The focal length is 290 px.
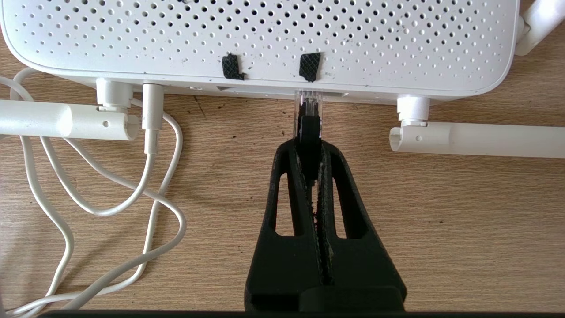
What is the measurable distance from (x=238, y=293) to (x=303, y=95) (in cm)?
10.6

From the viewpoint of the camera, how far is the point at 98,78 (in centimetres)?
10.9

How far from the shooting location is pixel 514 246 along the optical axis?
0.505ft

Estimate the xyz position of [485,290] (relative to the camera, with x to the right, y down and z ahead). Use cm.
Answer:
(11.2, 7.1, 15.4)

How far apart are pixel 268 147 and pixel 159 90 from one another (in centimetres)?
5.7

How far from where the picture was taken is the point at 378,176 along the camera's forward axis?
148 mm

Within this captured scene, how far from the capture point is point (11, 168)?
0.140m

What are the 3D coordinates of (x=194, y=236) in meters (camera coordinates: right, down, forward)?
(-0.046, 0.038, 0.146)

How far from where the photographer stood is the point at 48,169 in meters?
0.141

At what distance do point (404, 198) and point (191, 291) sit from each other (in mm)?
122

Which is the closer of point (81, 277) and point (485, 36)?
point (485, 36)

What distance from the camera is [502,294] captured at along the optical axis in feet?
0.508

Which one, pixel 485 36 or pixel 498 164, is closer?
pixel 485 36

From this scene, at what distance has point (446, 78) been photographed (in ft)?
0.365

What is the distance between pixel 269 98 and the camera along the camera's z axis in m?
0.143

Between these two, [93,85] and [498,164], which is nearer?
[93,85]

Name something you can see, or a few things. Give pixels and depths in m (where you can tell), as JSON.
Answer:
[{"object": "clear plug", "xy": [308, 104]}, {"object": "ethernet cable", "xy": [309, 132]}, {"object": "router", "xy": [265, 39], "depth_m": 0.106}]

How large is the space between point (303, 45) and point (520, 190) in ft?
0.469
